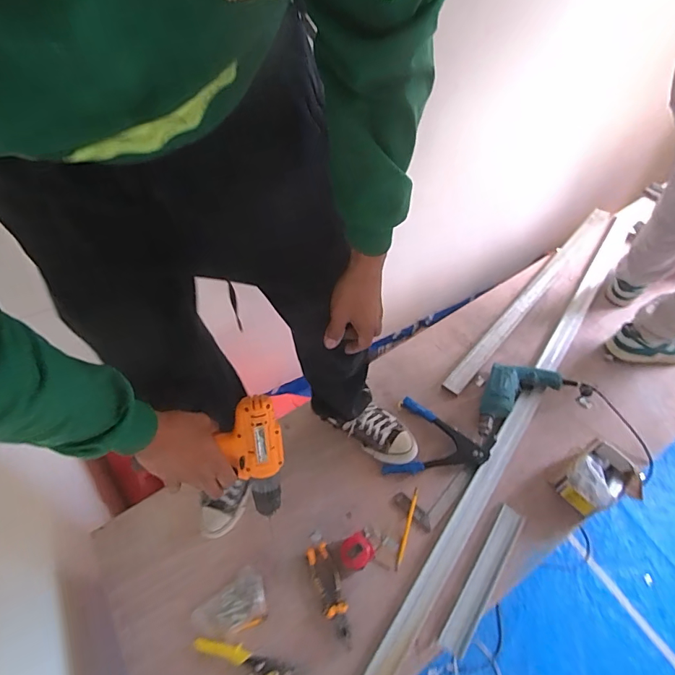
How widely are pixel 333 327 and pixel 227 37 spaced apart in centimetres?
39.7

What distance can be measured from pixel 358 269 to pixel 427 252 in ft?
5.332

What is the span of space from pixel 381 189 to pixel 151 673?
0.951 m

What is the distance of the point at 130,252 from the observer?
47.4cm

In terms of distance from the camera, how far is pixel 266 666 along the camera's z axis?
786 mm

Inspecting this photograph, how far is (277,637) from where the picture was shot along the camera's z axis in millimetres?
818

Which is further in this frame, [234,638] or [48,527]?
[48,527]

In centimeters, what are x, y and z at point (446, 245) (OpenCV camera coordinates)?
(52.7, -44.4, 203.1)

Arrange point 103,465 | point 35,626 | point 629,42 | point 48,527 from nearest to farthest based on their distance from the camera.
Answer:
point 35,626, point 48,527, point 103,465, point 629,42

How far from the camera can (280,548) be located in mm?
927

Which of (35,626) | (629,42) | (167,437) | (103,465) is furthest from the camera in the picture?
(629,42)

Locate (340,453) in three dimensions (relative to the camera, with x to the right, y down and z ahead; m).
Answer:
(0.006, 0.290, 1.056)

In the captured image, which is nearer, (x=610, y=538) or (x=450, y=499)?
(x=450, y=499)

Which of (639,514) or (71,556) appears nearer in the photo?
(71,556)

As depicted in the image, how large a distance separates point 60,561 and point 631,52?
2.343 meters

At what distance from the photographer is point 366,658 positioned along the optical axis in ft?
2.561

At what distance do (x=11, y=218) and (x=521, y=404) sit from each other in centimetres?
105.4

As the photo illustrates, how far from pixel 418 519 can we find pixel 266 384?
450mm

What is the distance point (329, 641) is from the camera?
31.41 inches

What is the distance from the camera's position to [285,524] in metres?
0.958

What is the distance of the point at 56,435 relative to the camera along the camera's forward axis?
1.305 feet

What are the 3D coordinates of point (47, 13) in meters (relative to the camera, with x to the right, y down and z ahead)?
(-0.120, -0.134, 0.175)

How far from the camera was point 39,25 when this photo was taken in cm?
17.9
